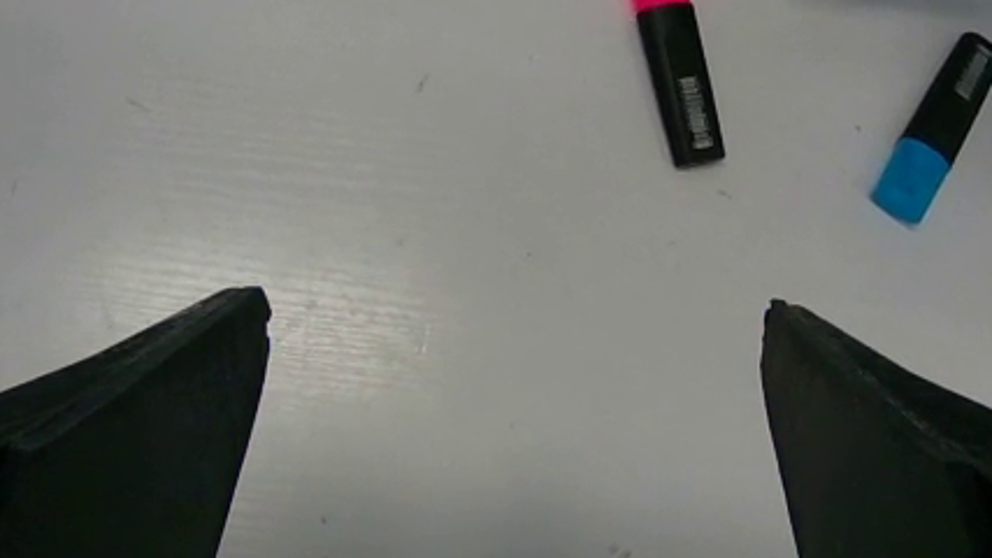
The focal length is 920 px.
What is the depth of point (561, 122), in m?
0.40
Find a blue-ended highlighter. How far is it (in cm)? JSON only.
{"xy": [930, 142], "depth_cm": 42.0}
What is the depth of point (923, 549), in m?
0.08
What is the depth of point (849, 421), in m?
0.10
